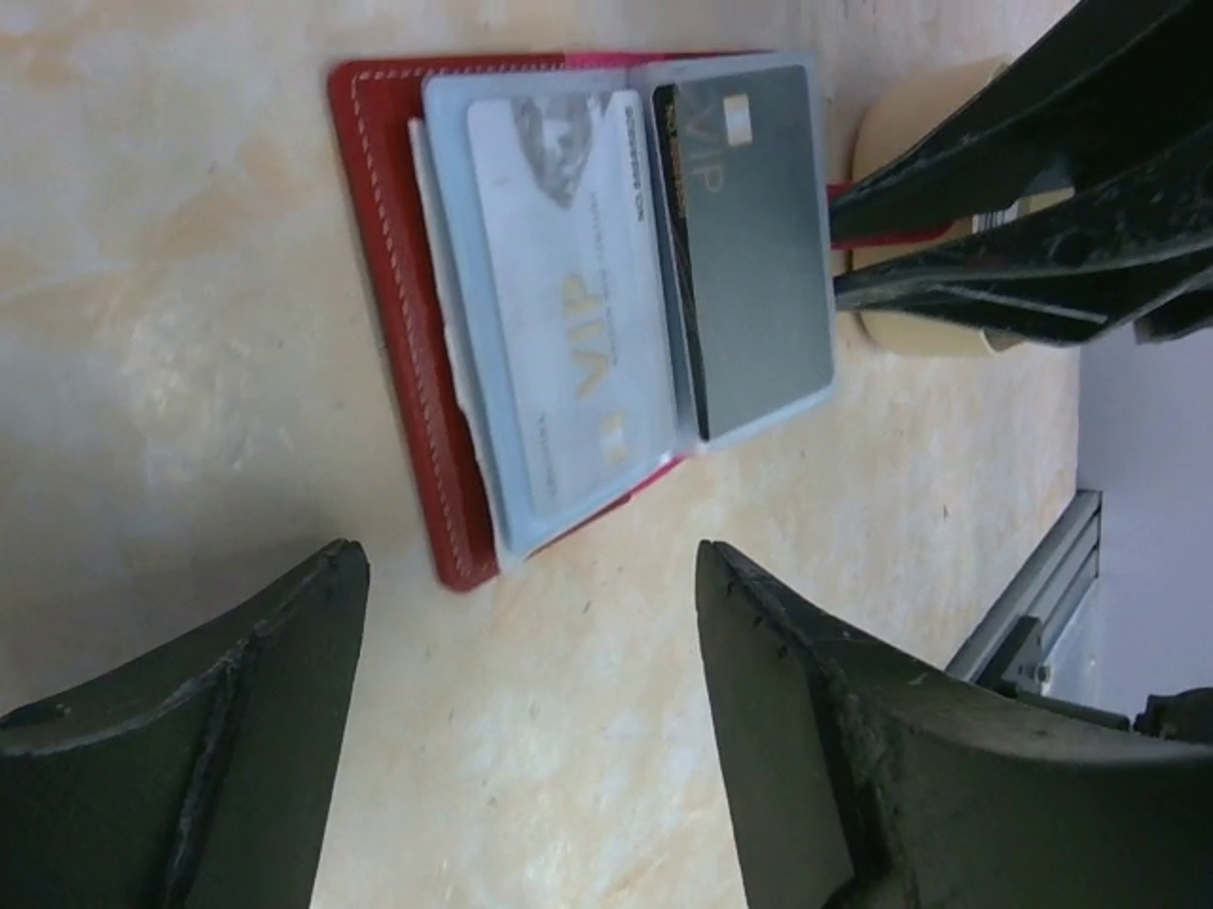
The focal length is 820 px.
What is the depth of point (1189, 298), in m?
0.202
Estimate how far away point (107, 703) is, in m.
0.076
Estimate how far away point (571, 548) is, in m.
0.200
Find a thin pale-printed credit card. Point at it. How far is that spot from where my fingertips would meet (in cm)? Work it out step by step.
Where the fingertips would meet: pixel (524, 561), depth ≈ 14.9 cm
Thin pale-printed credit card: pixel (560, 142), depth ≈ 16.9 cm
Ahead = object depth − fingertip depth = 16.9 − 14.9 = 2.0 cm
Right of the fingertips ≈ 0.7 cm
Down from the fingertips ≈ -8.4 cm
Straight-line distance = √(ahead² + right² + down²) = √(2.0² + 0.7² + (-8.4)²) = 8.7 cm
